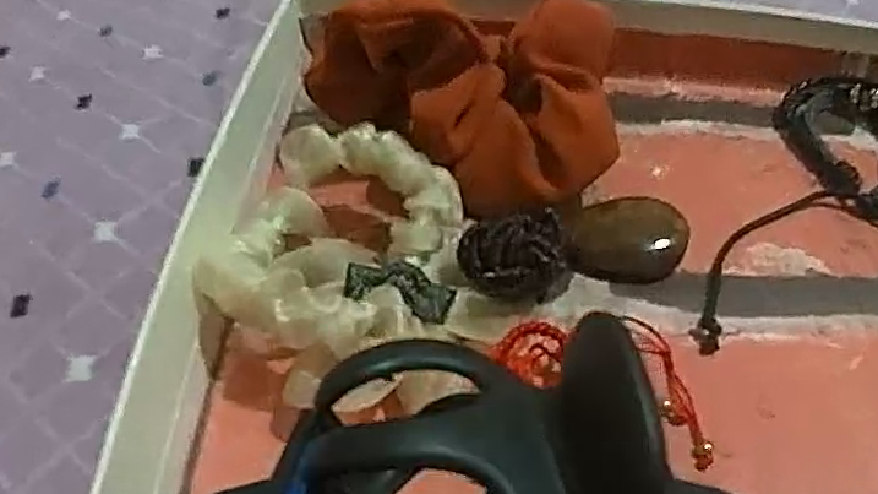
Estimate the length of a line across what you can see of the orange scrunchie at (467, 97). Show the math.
Physical size ≈ 9.1 cm
Edges: (307, 92), (612, 112)
Apparent size = √((612 − 307)² + (112 − 92)²) = 306 px
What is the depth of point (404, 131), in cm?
21.2
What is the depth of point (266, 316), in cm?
15.9
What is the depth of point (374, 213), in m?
0.197
